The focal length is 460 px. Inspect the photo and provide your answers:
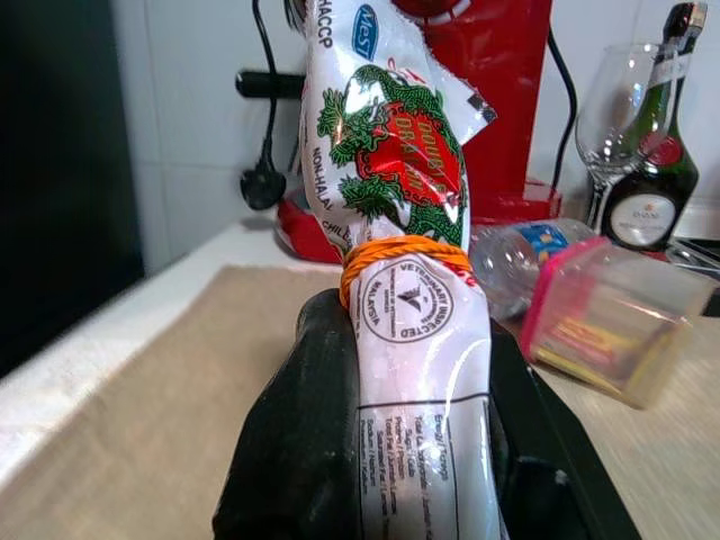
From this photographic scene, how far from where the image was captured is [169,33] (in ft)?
1.676

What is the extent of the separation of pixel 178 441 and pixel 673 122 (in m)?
0.505

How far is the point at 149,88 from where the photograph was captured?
20.97 inches

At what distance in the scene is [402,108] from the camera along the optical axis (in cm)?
9.1

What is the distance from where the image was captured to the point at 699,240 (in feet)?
1.692

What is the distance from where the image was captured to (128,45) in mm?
518

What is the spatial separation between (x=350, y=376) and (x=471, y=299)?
2.2cm

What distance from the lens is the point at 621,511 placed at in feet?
0.179

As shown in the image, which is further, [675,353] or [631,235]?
[631,235]

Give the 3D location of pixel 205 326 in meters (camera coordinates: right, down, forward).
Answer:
(-0.095, 0.034, 0.274)

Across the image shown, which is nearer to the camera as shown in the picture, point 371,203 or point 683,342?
point 371,203

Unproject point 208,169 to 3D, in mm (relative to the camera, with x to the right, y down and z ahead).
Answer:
(-190, -122, 562)

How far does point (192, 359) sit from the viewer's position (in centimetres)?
24.1

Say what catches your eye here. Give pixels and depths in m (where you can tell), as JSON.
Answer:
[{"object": "white food packet", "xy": [411, 339], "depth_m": 0.065}, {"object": "orange rubber band", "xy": [399, 253]}]

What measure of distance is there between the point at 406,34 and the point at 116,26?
53.0 cm

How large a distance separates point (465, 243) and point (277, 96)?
41.1cm

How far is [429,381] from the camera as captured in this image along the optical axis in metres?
0.062

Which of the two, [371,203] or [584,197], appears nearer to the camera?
[371,203]
